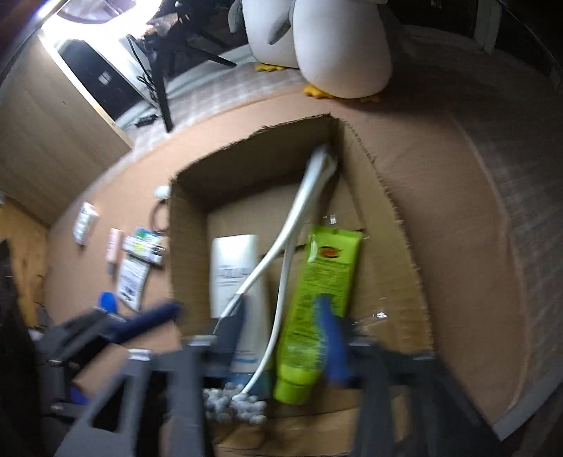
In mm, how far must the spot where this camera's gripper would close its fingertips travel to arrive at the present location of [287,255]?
52

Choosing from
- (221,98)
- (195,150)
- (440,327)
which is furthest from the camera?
(221,98)

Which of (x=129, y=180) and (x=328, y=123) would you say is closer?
(x=328, y=123)

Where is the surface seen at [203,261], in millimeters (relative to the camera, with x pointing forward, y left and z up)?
(204, 78, -18)

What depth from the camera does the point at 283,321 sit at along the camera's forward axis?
0.18 meters

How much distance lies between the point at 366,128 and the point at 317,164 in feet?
0.32

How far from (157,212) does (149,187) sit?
0.06 metres

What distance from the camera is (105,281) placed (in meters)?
0.27

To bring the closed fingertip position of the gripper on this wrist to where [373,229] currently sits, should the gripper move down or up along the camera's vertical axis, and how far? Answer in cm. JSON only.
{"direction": "up", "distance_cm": 4.8}

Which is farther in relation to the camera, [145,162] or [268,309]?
[145,162]

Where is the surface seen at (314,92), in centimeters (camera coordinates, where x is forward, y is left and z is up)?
(23.9, -4.3, 20.3)

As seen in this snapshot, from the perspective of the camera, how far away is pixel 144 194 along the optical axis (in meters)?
0.28

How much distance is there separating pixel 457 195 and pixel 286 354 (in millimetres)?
231

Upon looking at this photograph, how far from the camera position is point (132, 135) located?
35.9cm

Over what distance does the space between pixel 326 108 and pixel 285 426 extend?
0.36 meters

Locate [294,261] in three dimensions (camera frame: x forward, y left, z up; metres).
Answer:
(0.197, -0.011, -0.016)

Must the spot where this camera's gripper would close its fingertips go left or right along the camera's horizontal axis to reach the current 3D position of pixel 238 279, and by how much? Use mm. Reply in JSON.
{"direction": "left", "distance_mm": 37}

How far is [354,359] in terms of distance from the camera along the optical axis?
67mm

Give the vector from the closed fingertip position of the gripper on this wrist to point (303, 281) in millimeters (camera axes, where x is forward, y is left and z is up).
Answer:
(43, -16, 6)

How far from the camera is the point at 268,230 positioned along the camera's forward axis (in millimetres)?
209

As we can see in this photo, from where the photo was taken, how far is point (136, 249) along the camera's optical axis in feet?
0.78

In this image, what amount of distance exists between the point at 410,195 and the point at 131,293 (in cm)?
35.7

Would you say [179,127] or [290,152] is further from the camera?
[179,127]

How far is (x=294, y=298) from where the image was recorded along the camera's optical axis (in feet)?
0.56

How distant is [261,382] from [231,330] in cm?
9.3

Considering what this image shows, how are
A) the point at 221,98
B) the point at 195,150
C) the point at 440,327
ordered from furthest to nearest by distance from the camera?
1. the point at 221,98
2. the point at 195,150
3. the point at 440,327

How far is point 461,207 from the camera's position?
6.57 inches
